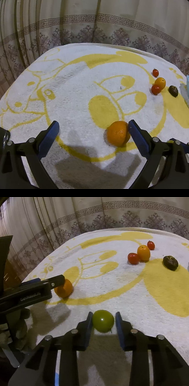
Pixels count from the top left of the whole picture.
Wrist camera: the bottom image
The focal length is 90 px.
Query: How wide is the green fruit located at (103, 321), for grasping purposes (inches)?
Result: 1.1 inches
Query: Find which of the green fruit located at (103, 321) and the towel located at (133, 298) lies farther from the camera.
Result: Looks like the towel.
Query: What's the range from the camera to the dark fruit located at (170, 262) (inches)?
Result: Roughly 6.0 inches.
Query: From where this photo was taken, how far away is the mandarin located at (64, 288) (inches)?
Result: 6.3 inches or so.
